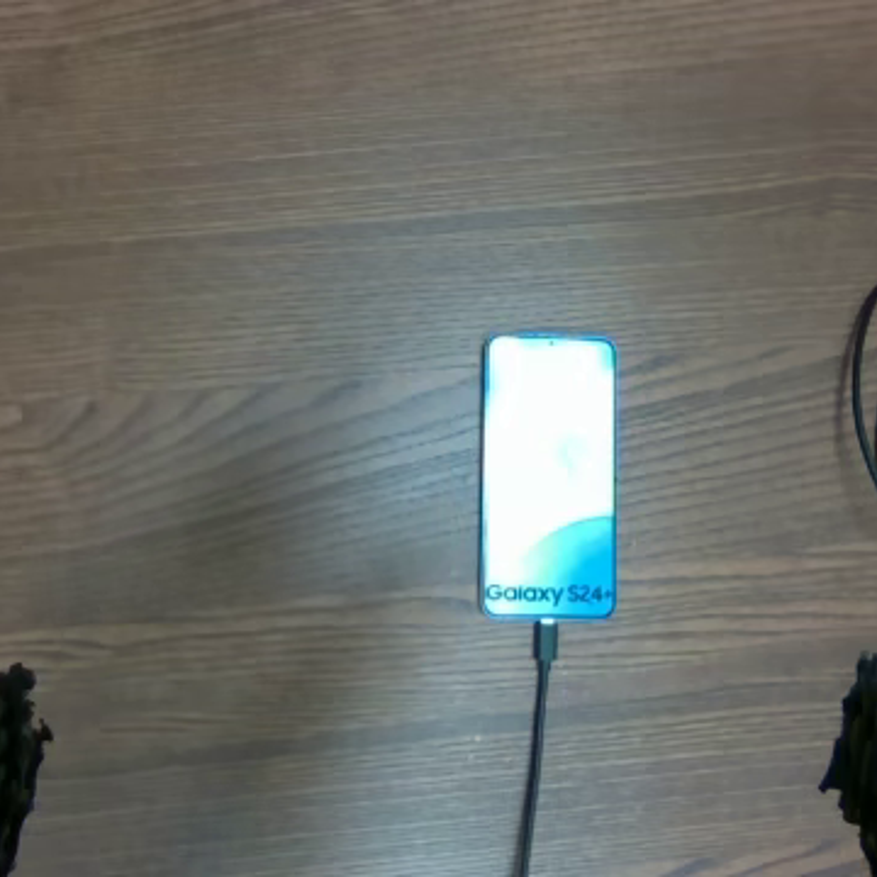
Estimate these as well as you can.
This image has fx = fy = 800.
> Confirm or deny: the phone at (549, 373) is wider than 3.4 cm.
Yep
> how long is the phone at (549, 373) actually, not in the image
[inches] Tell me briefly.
The estimated length of the phone at (549, 373) is 6.2 in.
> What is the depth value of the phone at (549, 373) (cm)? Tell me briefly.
The estimated depth of the phone at (549, 373) from the camera is 44.9 cm.
